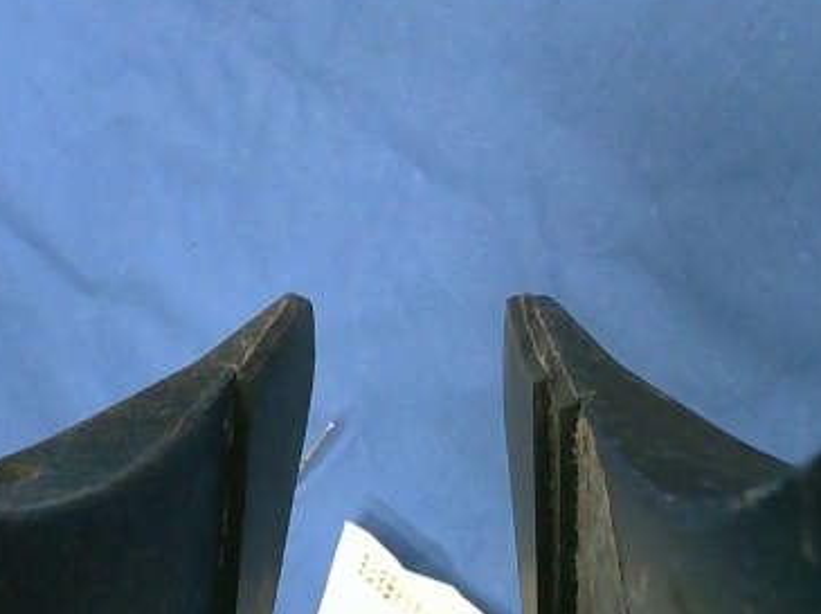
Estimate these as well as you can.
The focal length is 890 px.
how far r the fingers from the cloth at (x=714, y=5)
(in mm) Roughly 122 mm.
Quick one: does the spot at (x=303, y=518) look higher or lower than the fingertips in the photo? Lower.
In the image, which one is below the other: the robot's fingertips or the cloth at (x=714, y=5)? The robot's fingertips.
